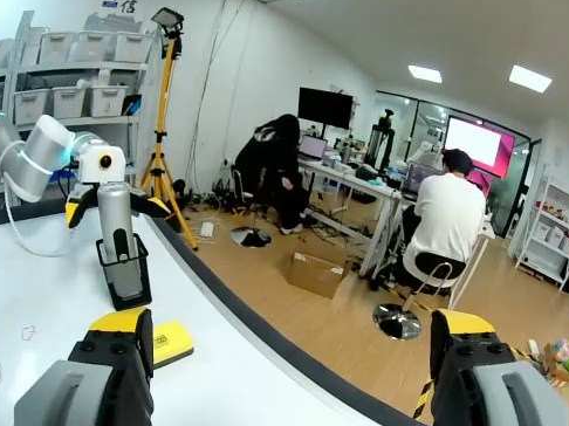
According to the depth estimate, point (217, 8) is 2.04 metres from the camera.
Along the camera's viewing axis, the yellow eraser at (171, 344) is 0.27 metres out.
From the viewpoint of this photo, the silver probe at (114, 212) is 0.28 metres away.
